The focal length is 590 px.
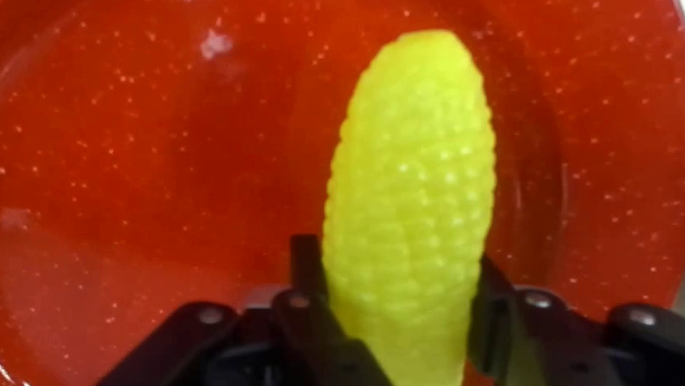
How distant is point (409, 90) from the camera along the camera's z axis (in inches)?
5.26

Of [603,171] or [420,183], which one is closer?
[420,183]

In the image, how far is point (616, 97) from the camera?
16.4 cm

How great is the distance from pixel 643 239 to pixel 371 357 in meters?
0.114

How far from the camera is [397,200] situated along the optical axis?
0.138 metres

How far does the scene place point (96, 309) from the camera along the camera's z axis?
18.4 cm

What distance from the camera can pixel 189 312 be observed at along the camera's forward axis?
11.6 cm

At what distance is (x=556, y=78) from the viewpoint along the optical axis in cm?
16.3

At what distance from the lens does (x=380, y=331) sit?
0.477 ft

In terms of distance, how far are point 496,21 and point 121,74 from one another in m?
0.100

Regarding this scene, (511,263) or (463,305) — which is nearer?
(463,305)

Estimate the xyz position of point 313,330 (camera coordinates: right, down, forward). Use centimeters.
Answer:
(-0.6, 2.7, 11.5)

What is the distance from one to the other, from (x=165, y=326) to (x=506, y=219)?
11.7 centimetres

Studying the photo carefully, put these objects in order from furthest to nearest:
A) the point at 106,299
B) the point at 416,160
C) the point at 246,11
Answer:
the point at 106,299
the point at 246,11
the point at 416,160

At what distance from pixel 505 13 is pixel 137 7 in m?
0.094

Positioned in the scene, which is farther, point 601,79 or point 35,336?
point 35,336

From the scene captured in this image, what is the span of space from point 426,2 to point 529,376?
0.320 feet

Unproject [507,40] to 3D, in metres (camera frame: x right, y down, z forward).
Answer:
(0.042, -0.039, 0.160)

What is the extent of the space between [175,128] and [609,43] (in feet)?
0.382

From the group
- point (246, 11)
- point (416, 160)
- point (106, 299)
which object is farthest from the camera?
point (106, 299)

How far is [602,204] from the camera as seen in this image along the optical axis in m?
0.178

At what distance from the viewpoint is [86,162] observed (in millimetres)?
165

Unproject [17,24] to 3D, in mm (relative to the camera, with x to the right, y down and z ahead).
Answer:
(-82, -42, 142)
